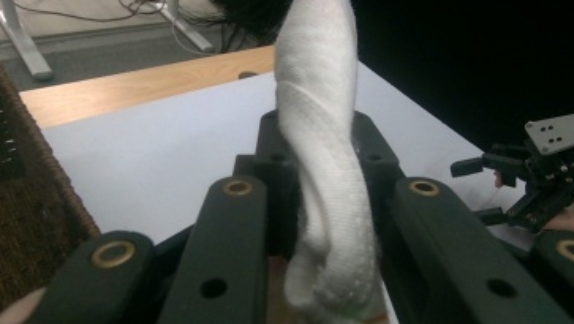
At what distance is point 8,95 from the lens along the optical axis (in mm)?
249

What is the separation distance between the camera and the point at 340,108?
91 millimetres

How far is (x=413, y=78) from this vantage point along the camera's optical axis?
1048 mm

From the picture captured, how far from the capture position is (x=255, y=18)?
2002mm

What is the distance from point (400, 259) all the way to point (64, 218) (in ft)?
0.778

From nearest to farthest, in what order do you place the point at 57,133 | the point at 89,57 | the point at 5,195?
the point at 5,195
the point at 57,133
the point at 89,57

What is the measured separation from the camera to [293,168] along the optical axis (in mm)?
89

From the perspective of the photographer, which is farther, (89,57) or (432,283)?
(89,57)

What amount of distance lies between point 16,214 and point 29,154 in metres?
0.076

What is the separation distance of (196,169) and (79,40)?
64.66 inches

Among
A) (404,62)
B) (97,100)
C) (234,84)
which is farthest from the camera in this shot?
(404,62)

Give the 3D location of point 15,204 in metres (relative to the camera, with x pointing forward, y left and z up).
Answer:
(0.305, 0.244, -0.038)

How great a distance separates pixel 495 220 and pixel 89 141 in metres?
0.473

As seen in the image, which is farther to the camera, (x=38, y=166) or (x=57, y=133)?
(x=57, y=133)

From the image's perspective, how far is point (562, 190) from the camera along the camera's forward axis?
372mm

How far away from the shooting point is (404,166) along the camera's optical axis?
0.515 metres

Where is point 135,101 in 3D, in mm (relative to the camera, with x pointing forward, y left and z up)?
(480, 211, 83)

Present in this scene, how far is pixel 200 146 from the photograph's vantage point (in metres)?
0.428

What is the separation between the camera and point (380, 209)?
9.1 centimetres

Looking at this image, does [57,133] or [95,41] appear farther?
[95,41]

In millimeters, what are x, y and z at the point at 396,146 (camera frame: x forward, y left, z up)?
(546, -174, 25)

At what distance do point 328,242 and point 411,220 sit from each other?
20 mm
